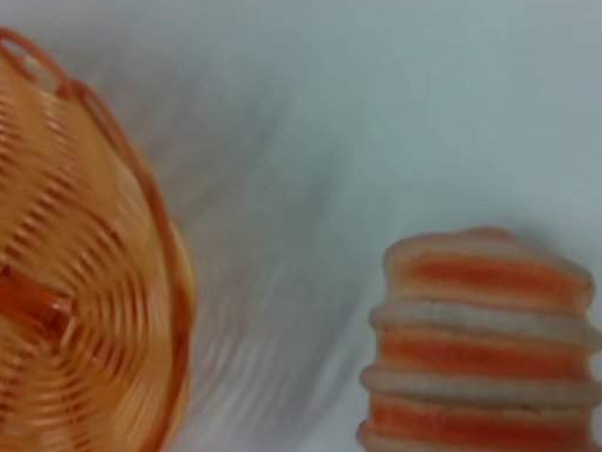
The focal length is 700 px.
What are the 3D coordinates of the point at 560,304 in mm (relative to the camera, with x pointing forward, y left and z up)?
(170, -63, -19)

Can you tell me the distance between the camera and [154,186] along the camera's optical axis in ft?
0.738

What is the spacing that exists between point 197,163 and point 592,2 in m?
0.129

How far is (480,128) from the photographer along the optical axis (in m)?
0.210

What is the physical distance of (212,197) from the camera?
224mm

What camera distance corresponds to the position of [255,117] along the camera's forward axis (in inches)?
8.88

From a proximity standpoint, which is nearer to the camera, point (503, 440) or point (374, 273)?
point (503, 440)

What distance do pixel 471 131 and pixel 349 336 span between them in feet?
0.233

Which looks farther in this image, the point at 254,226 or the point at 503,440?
the point at 254,226

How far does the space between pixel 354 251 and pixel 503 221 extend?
4.4cm

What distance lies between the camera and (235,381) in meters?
0.213

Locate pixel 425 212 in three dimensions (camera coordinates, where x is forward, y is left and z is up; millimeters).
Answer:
(209, -37, 4)

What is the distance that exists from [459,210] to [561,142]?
35 mm

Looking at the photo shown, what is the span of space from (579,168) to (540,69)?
3.2 cm

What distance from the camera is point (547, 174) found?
0.670 ft

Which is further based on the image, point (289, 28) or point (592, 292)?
point (289, 28)

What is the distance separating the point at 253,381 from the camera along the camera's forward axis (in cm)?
21.2

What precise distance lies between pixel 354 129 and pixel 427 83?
0.026m

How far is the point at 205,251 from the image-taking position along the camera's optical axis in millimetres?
222

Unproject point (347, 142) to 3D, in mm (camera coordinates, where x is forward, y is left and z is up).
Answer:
(218, -14, 26)

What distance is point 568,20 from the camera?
0.210 meters
